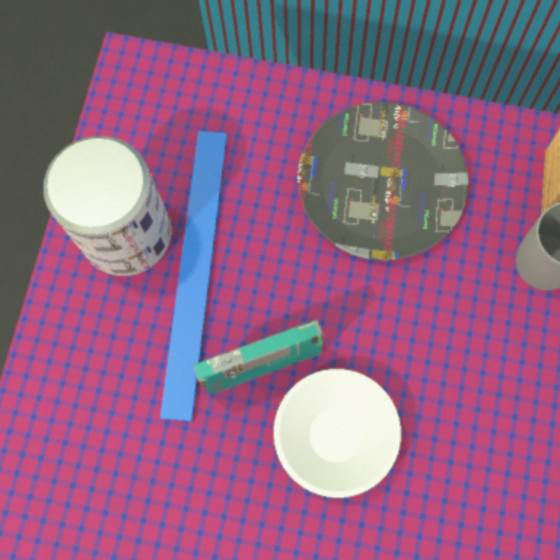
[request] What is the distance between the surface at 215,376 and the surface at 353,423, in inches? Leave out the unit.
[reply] 5
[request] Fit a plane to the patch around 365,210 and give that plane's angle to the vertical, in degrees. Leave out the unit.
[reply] 90
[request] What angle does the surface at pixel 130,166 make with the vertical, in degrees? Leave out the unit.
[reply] 89
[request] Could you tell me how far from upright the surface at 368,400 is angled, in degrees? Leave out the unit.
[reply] 46
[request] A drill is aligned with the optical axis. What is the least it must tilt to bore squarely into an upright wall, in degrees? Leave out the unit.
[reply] 74
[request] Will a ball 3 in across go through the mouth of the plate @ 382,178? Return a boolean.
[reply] true
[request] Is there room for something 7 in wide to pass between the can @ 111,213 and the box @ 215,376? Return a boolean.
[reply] false
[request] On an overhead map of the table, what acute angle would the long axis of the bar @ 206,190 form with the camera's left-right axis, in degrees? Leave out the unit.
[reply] 85
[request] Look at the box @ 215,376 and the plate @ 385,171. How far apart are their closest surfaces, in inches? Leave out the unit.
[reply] 3
